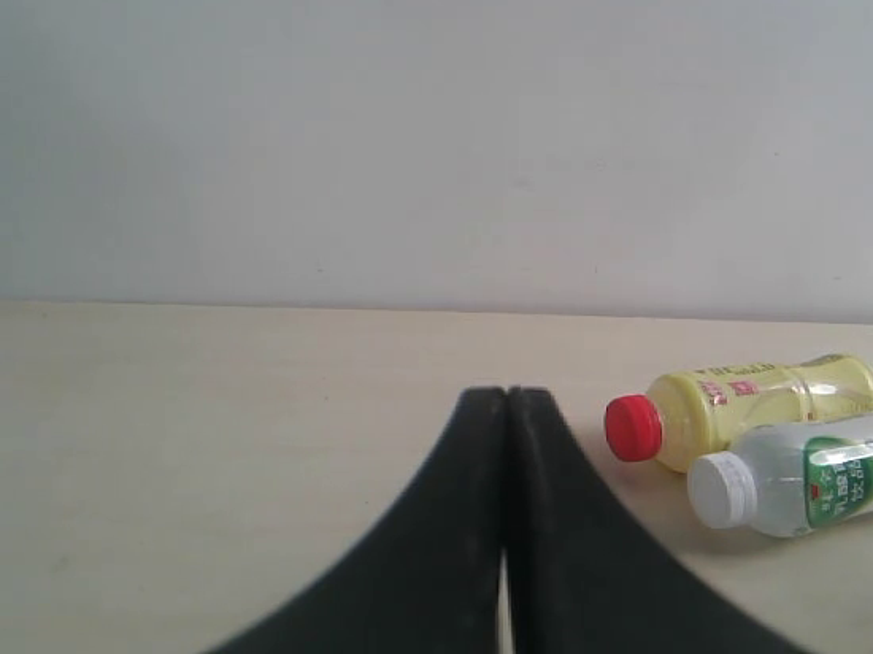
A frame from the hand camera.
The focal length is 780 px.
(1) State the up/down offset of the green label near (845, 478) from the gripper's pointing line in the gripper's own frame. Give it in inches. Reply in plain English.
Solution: Nudge it 8.4 inches down.
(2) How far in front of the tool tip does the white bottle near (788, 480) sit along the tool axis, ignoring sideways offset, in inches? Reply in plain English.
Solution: Approximately 10.3 inches.
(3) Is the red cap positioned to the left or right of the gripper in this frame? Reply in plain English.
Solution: Easy: right.
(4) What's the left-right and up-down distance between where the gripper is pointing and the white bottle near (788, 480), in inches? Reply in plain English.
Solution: Just 6.1 inches right and 8.1 inches down.
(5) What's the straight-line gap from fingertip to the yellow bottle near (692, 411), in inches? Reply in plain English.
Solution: I estimate 15.5 inches.
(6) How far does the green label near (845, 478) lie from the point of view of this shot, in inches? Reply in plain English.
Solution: The depth is 17.6 inches.
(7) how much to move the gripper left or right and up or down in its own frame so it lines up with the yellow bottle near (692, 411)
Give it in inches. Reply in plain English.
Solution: It's 4.5 inches right and 7.9 inches down in the gripper's frame.
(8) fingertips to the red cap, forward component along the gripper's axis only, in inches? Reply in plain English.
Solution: Roughly 12.5 inches.
